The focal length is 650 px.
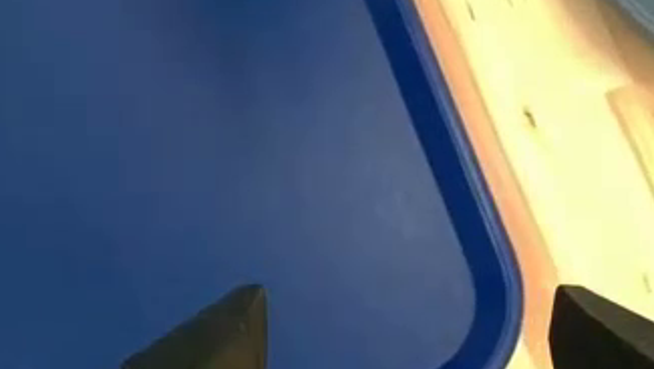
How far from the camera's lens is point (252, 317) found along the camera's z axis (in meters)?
0.091

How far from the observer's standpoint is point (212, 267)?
0.360 metres

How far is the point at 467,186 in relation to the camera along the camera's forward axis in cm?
36.6

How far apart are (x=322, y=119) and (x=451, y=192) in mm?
87

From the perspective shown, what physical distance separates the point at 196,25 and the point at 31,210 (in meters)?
0.140

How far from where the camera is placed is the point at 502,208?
387 millimetres

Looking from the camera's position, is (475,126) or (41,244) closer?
(41,244)

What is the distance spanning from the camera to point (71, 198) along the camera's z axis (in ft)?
1.180

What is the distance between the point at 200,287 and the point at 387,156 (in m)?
0.131

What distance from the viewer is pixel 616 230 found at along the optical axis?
0.393 metres

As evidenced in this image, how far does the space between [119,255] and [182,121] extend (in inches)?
3.23

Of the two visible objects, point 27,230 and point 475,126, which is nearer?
point 27,230

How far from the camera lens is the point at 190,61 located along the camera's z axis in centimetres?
38.4

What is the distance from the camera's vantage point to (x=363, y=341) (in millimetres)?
360

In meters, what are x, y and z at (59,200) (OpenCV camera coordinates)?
(-0.146, 0.009, 0.359)

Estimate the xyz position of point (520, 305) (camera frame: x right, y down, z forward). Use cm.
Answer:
(10.6, 6.6, 35.2)

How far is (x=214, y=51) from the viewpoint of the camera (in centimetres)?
38.7

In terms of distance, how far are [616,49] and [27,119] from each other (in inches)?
14.30

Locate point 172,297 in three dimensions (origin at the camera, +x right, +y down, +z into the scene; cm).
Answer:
(-8.4, 6.1, 35.4)

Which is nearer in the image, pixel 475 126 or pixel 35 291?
pixel 35 291

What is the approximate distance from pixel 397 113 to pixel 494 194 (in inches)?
2.98
